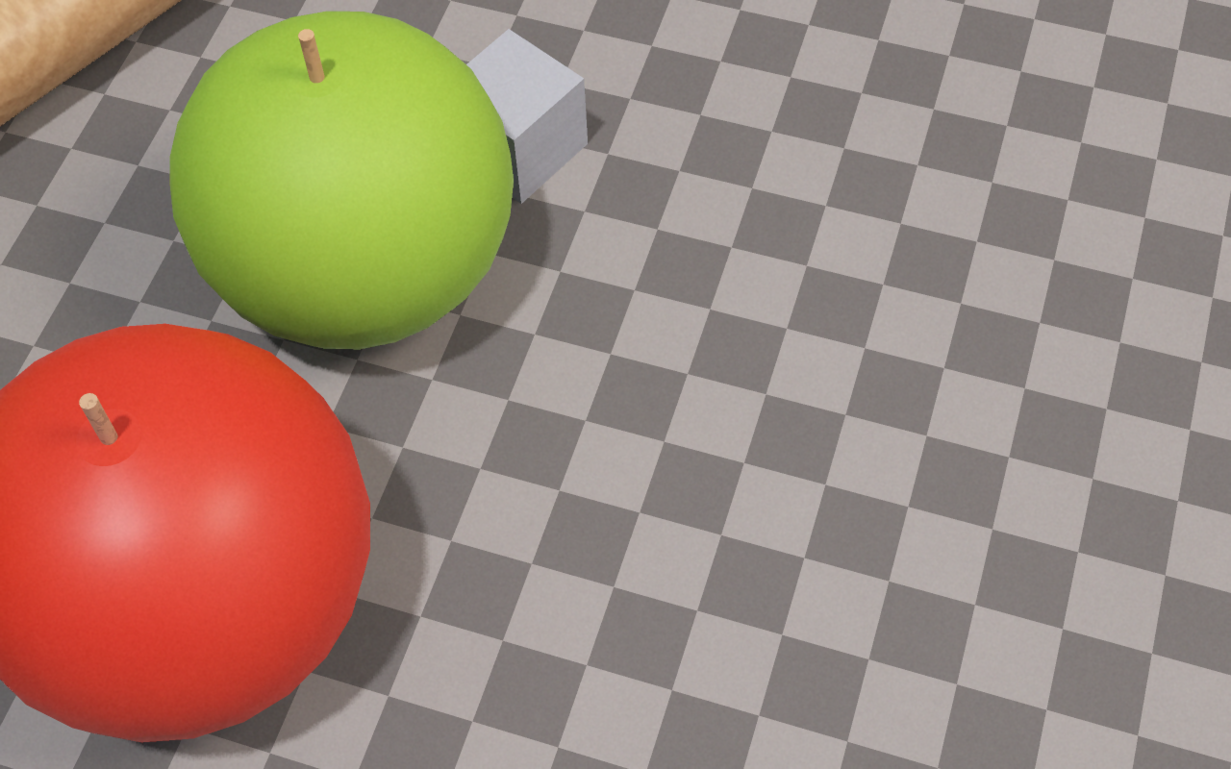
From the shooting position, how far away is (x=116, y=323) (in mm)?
325

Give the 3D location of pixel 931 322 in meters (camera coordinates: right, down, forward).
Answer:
(0.059, -0.012, 0.321)

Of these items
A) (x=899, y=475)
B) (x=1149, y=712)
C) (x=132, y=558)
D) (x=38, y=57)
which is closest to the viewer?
(x=132, y=558)

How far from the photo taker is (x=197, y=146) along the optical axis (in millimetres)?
285

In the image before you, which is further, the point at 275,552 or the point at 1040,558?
the point at 1040,558

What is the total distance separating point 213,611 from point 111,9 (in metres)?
0.154

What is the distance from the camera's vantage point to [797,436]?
30.9 cm

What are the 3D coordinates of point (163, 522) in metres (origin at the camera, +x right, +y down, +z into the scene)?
(-0.063, 0.019, 0.239)

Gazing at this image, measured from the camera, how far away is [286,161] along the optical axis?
277 mm

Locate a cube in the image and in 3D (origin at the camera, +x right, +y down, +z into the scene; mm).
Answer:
(533, 109), at (-16, -52, 324)

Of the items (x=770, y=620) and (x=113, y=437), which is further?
(x=770, y=620)

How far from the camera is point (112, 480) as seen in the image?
0.787 feet

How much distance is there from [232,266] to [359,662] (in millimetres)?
70

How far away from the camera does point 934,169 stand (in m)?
0.339

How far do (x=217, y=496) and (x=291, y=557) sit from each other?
0.047ft

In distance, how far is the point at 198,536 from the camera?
240 millimetres

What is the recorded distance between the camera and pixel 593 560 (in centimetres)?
29.7

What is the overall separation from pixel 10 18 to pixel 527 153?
104mm
